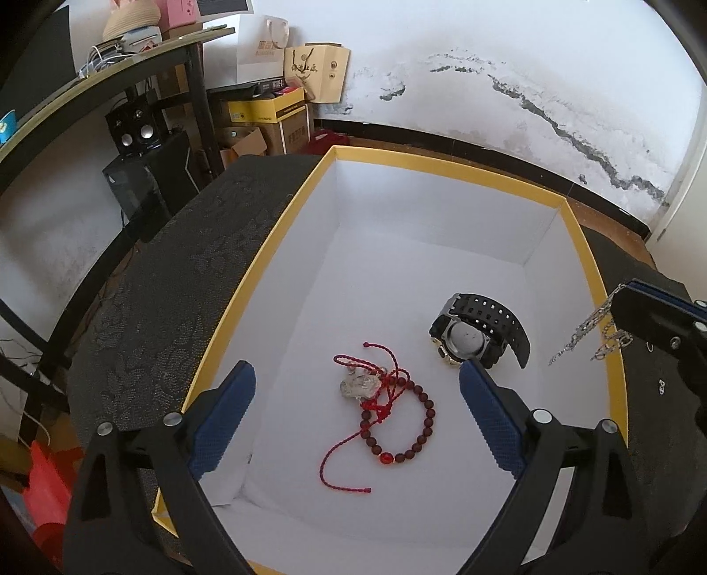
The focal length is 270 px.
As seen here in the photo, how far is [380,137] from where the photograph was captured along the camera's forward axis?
141.5 cm

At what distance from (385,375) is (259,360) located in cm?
9.9

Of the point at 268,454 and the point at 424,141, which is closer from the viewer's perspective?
the point at 268,454

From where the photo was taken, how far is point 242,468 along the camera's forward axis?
0.156 m

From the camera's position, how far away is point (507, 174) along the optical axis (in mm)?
1282

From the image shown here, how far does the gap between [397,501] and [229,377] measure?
159 millimetres

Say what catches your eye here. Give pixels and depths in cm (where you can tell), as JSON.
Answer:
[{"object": "black watch", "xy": [482, 330], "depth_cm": 17.7}, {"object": "yellow-rimmed box", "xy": [617, 376]}, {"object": "silver chain", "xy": [591, 322]}, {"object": "small clear pendant", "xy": [359, 384]}, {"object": "dark red bead bracelet", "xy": [407, 425]}, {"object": "red cord", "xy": [379, 414]}]

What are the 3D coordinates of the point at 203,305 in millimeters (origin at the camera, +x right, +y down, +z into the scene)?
(-158, 20, 253)

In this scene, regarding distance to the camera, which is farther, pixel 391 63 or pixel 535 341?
pixel 391 63

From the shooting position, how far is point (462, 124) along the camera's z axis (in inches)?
47.21

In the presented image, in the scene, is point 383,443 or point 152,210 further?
point 152,210

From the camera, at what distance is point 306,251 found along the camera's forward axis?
0.222 meters

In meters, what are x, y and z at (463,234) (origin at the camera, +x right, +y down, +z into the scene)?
(0.119, -0.056, 0.274)

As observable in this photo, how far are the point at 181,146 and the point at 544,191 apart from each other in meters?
0.997

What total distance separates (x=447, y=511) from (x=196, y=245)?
1.273ft

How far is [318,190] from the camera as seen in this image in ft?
0.719

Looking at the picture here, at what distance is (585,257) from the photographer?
0.162 m

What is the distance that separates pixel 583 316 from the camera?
6.14 inches
